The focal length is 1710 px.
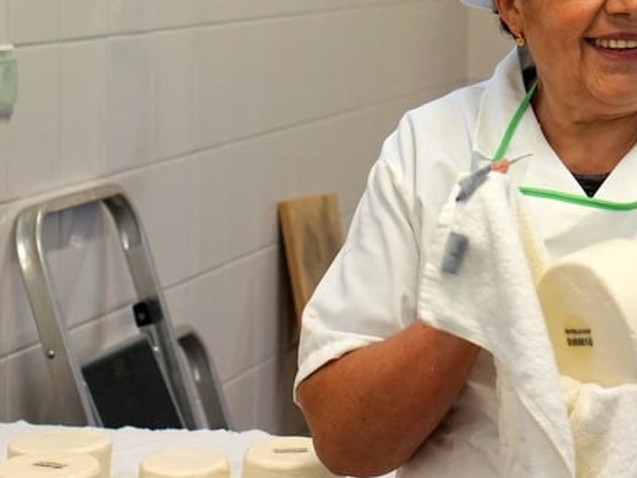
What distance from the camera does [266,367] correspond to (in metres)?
3.61

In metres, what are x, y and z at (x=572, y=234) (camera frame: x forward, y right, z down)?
(1.73, 0.26, 0.00)

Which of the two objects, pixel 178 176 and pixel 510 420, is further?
pixel 178 176

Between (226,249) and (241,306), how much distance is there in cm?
15

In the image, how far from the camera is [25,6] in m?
2.60

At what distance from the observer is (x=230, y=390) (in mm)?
3418

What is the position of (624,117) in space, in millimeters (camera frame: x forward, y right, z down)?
(1801, 324, -128)

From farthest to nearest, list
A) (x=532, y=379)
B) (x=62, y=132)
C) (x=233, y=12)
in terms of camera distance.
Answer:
(x=233, y=12)
(x=62, y=132)
(x=532, y=379)

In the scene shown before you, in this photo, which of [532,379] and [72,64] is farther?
[72,64]

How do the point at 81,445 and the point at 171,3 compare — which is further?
the point at 171,3

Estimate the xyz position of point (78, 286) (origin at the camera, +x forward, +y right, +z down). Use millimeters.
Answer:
(2838, -394, 78)

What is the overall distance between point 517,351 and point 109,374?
154cm

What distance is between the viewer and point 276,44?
3487 mm

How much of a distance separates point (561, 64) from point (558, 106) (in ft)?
0.20

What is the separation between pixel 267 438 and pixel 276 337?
1397 millimetres

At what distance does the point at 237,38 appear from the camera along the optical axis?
3318 mm

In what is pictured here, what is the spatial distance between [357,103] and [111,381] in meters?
1.31

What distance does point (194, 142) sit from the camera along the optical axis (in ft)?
10.4

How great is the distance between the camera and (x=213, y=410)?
3167 millimetres

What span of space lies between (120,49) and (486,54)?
6.67 feet

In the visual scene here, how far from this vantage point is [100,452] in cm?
206

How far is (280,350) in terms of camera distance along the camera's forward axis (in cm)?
368

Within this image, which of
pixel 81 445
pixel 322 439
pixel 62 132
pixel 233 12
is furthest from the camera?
pixel 233 12
